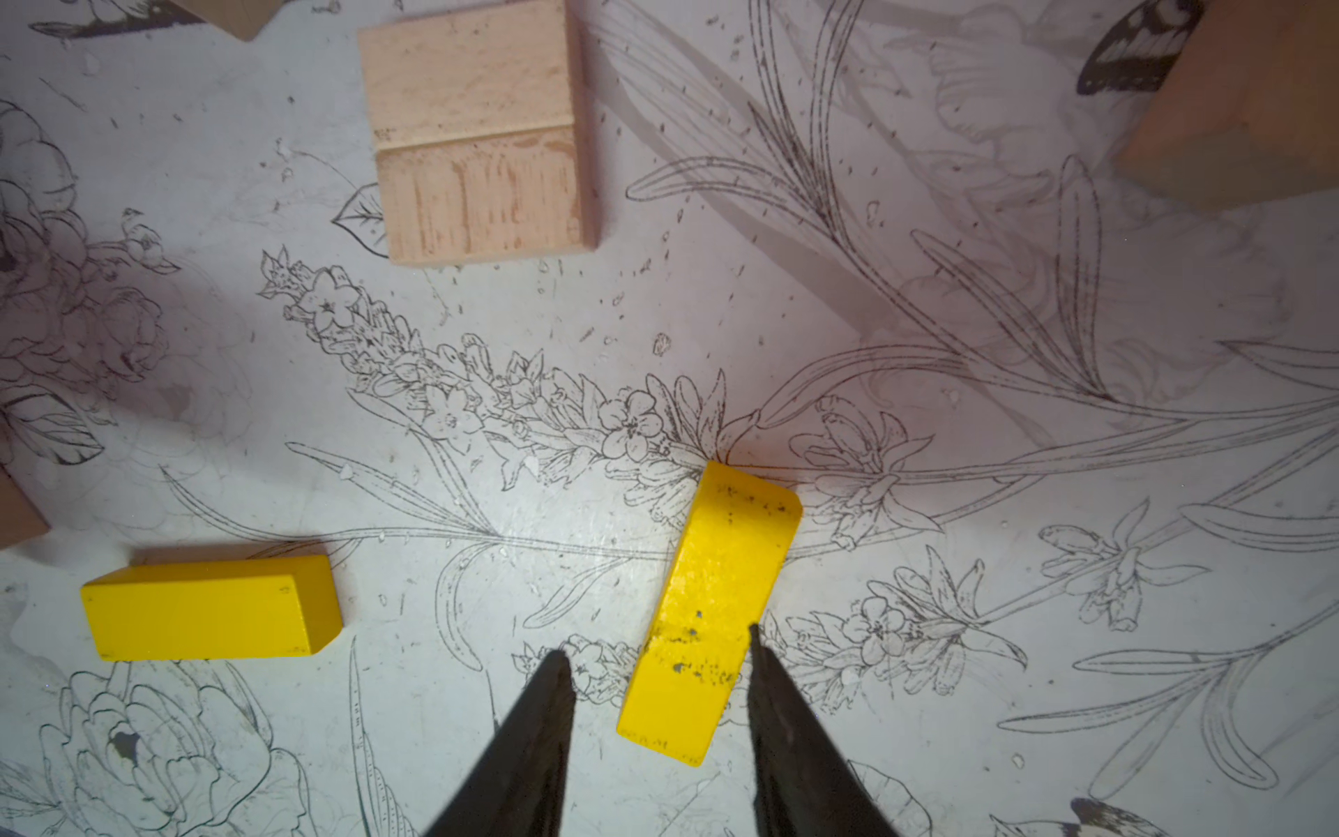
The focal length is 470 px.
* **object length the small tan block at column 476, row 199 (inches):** 2.3
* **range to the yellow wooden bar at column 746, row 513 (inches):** 5.4
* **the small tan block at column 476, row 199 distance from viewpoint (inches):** 5.2
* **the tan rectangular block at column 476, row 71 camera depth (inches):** 5.0
